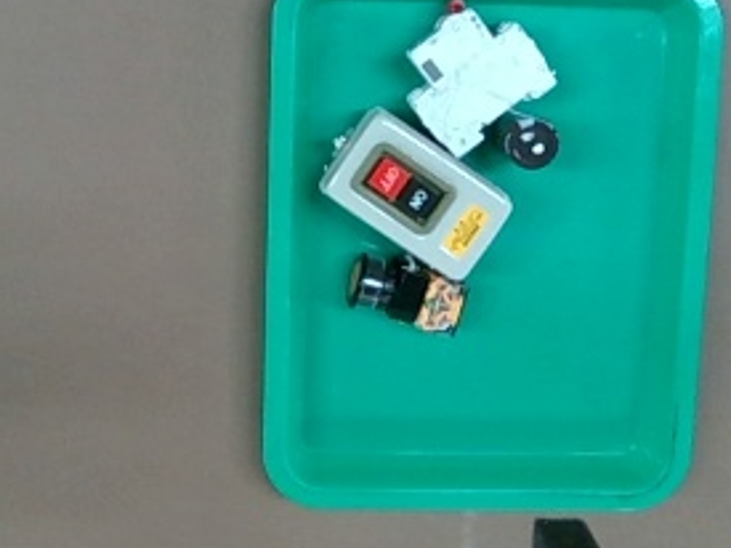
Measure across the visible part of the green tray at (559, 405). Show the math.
True size ≈ 26.1 cm
Opposite edges: (269, 230), (705, 241)
Apparent size = sqrt((705 - 269)^2 + (241 - 230)^2) = 436 px
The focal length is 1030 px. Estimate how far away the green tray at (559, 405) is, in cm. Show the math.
Depth = focal length * true size / apparent size = 1030 * 26.1 / 436 = 61.7 cm
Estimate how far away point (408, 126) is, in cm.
57.4
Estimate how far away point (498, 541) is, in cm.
66.2
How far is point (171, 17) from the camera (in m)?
0.61
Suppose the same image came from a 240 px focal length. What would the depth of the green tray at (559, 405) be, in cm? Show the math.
Depth = focal length * true size / apparent size = 240 * 26.1 / 436 = 14.4 cm
